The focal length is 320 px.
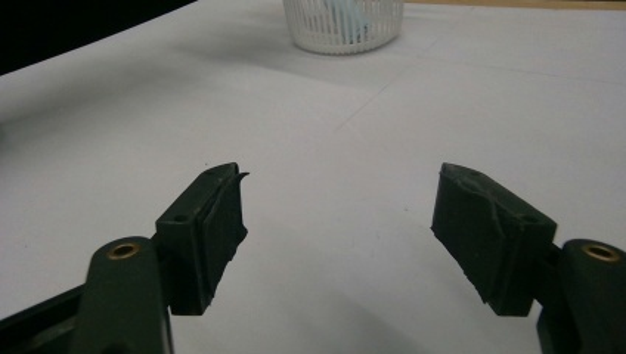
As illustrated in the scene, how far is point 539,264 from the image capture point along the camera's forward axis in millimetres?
69

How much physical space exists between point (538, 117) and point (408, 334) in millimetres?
170

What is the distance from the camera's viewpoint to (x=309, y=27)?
31.9 cm

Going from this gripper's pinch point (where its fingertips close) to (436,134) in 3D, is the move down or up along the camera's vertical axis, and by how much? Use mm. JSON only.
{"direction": "up", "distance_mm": 34}

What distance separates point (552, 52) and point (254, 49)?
29.5cm

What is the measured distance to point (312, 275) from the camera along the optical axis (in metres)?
0.150

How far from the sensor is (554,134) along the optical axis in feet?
0.633

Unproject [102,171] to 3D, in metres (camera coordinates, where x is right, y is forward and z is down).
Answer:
(-0.157, 0.238, -0.004)

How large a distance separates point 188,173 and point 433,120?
0.174 m

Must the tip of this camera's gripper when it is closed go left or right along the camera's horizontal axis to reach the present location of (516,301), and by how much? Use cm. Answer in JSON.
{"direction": "right", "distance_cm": 3.9}

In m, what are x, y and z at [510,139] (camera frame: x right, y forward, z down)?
(0.122, 0.196, -0.023)

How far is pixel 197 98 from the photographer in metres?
0.306

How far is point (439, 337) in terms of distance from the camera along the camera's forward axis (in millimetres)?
122

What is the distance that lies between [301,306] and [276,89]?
0.207m

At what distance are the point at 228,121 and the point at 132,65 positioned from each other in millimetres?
229

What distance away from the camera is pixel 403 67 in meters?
0.287

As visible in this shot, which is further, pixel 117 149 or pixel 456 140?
pixel 117 149

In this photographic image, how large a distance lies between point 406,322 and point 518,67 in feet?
0.769

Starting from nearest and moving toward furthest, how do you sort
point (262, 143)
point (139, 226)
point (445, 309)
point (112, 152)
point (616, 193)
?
point (445, 309) → point (616, 193) → point (139, 226) → point (262, 143) → point (112, 152)

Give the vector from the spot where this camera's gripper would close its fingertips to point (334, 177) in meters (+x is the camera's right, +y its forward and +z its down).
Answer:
(0.005, 0.083, -0.006)

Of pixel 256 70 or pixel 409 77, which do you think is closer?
pixel 409 77

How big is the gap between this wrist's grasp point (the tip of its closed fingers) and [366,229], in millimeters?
59

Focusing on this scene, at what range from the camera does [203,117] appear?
0.276 meters

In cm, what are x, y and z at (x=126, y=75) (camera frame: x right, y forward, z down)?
(-22.1, 37.9, -12.0)

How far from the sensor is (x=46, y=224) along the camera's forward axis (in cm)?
20.4

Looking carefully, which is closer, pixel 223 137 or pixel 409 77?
pixel 223 137

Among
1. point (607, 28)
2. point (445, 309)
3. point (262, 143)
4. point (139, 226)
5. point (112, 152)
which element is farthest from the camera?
point (607, 28)
